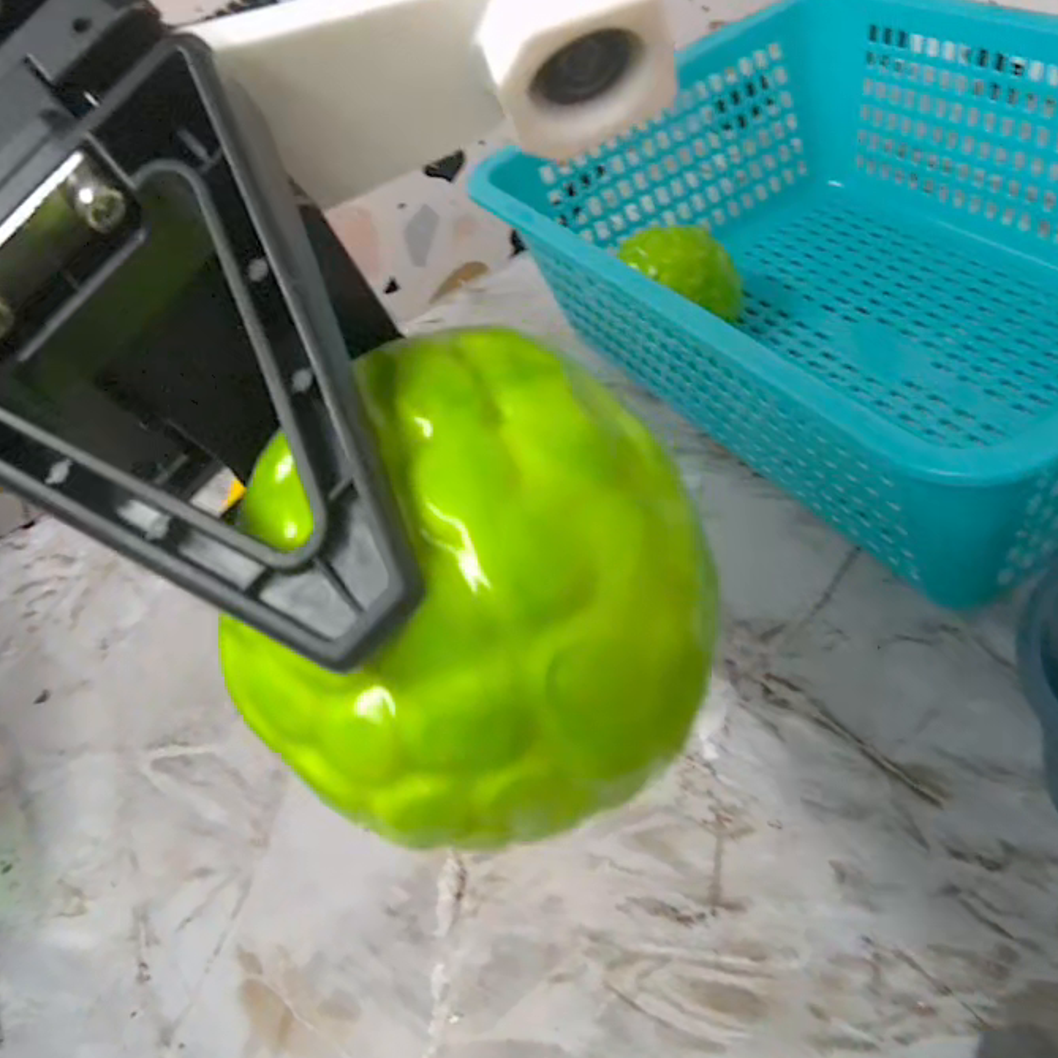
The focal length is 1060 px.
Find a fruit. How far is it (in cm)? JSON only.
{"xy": [529, 695], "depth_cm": 14.1}
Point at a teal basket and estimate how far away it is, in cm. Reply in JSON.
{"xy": [1057, 233], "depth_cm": 53.4}
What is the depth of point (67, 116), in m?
0.145
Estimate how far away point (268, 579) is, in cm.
13.9
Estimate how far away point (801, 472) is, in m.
0.441
